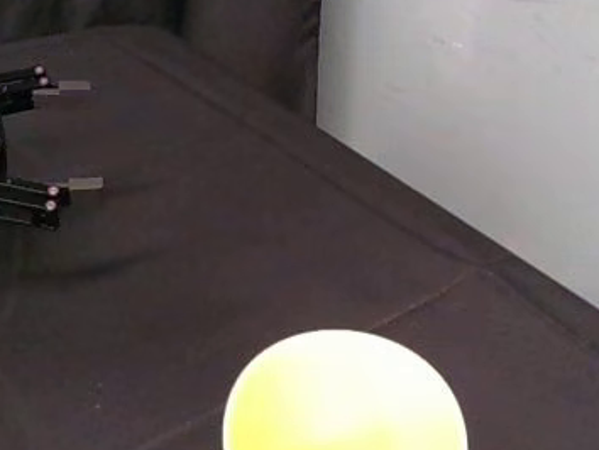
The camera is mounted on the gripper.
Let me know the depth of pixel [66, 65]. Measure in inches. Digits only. 28.7
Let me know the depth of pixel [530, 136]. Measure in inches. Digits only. 30.2
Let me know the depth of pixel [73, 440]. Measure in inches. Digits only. 13.0
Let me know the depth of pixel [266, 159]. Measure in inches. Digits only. 22.9
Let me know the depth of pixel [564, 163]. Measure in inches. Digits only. 29.0
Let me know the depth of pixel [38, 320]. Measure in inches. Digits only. 15.8
